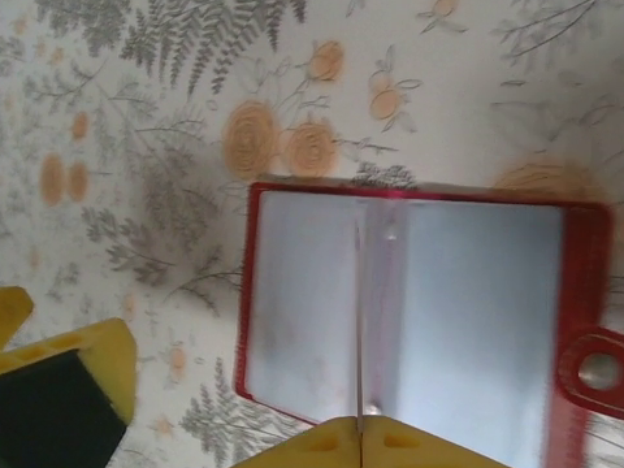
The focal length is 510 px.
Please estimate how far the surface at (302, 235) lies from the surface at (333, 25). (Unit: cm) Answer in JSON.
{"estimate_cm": 9.4}
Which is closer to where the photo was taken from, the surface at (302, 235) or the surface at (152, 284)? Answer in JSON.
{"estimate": "surface at (302, 235)"}
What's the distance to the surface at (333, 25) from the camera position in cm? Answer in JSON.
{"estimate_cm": 22.4}
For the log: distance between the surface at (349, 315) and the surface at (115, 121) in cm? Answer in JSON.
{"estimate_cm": 21.8}
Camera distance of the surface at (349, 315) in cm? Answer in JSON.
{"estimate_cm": 21.5}
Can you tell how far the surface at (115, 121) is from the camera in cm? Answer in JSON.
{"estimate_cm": 34.0}
